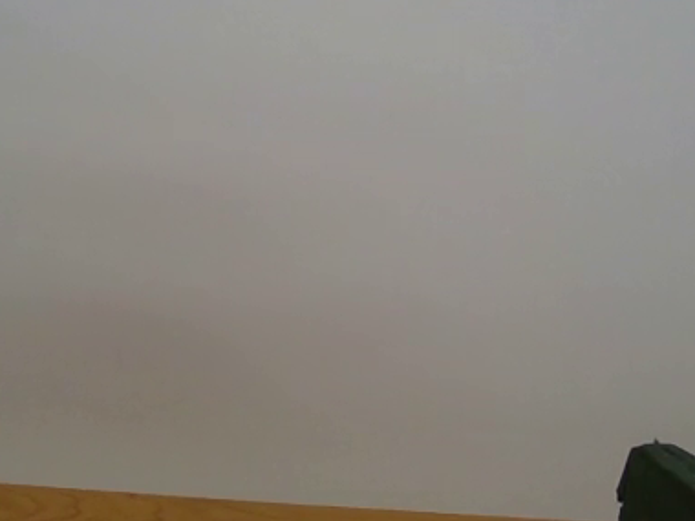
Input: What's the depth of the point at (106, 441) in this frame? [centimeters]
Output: I'd estimate 52.4cm.
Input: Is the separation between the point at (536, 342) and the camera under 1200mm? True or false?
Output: True.
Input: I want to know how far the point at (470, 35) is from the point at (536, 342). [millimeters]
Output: About 232mm apart.
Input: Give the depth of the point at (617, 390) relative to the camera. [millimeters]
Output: About 568mm from the camera.
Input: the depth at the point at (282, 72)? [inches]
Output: Roughly 16.3in from the viewpoint.
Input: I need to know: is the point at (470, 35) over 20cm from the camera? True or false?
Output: True.
